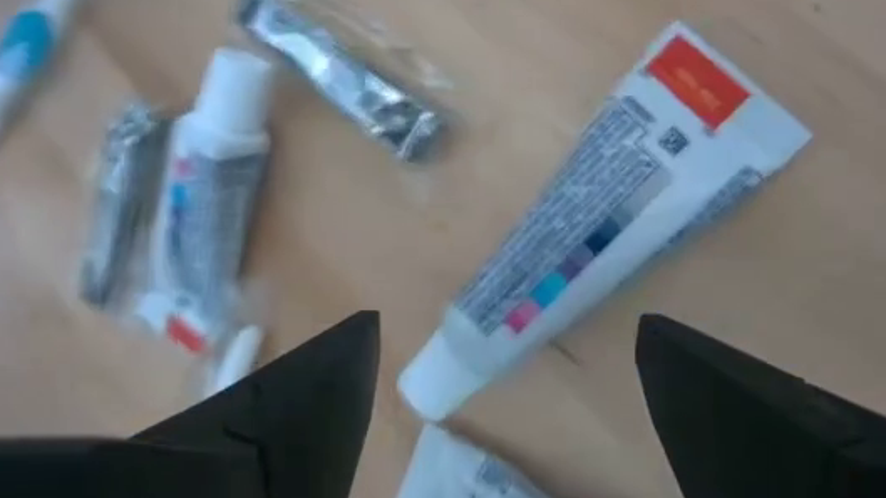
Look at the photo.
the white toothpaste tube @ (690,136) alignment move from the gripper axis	Right 4 cm and up 4 cm
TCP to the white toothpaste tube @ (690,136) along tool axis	2 cm
